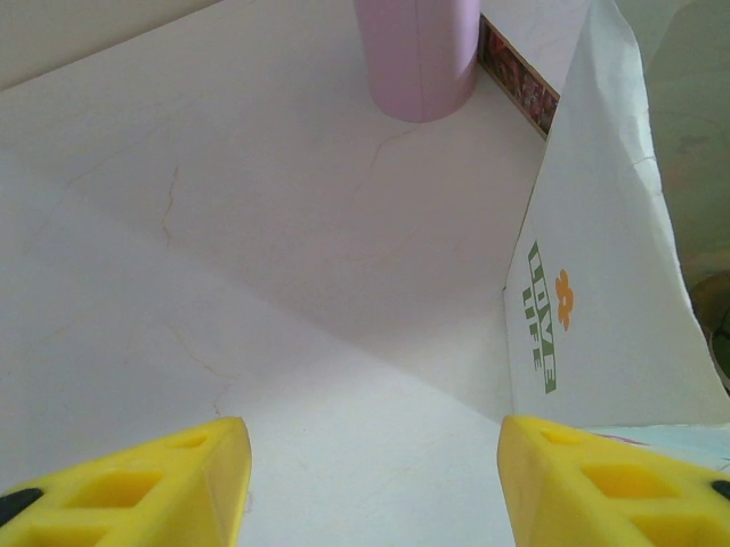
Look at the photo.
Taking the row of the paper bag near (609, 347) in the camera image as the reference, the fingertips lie below it.
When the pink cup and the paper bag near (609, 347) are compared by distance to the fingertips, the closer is the paper bag.
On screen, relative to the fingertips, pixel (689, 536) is lower.
